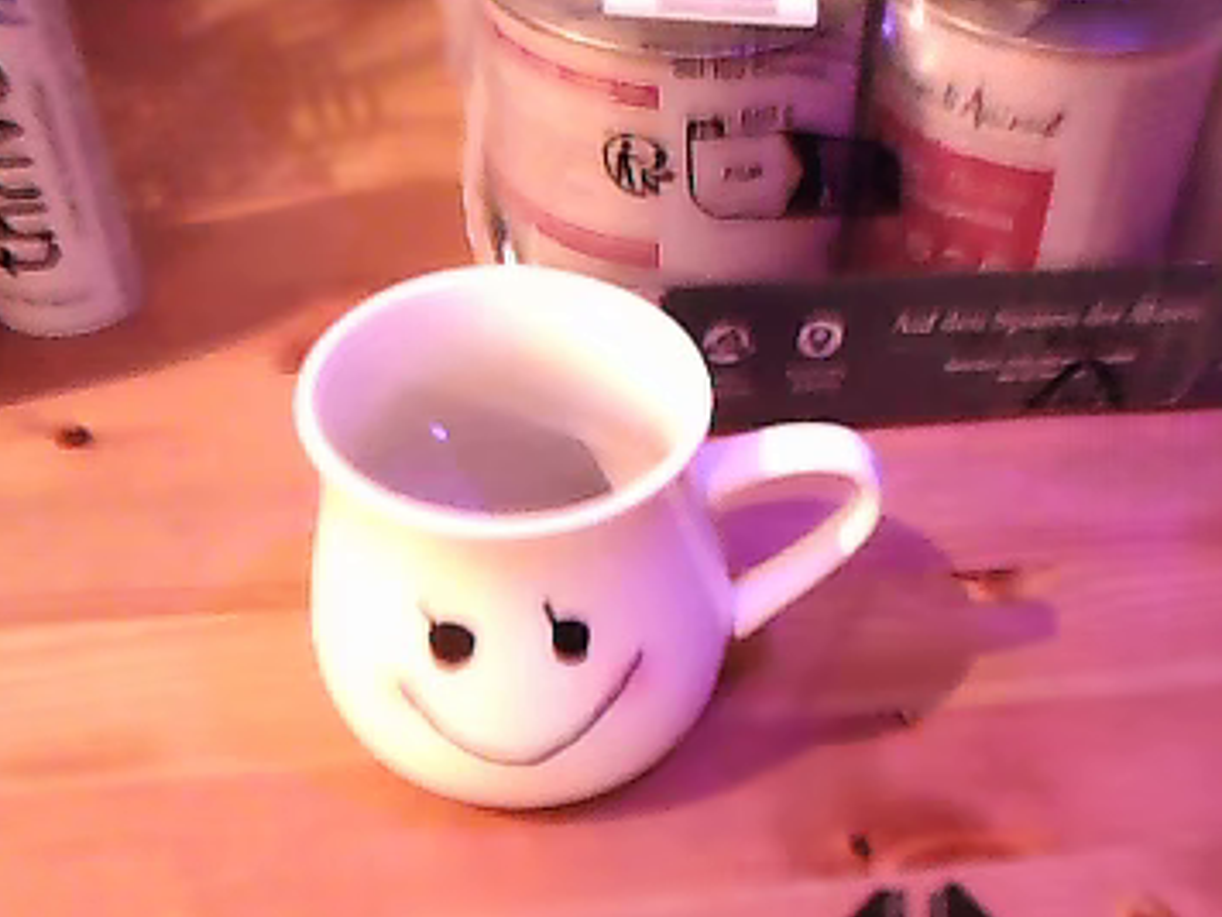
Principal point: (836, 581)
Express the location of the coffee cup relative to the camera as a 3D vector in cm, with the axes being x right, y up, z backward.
(-6.1, -0.1, -29.5)

